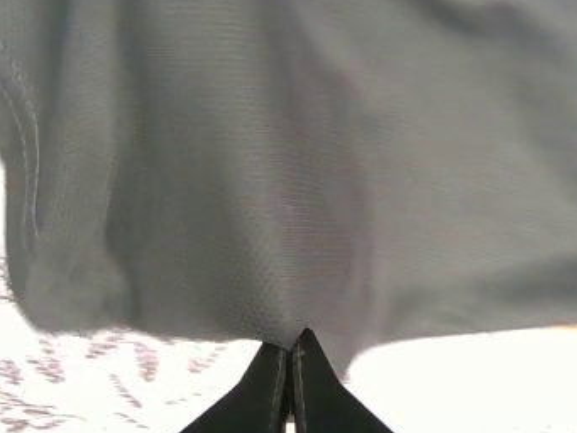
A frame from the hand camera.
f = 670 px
depth reading for the spot at 315,383 = 10.6 cm
the spot at 403,293 to the spot at 471,16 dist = 7.9 cm
camera range gap the spot at 471,16 over the spot at 246,400 = 7.2 cm
the spot at 342,60 range from camera = 17.4 cm
closer one (the spot at 156,393, the spot at 258,49) = the spot at 258,49
depth reading for the spot at 403,293 = 19.6 cm
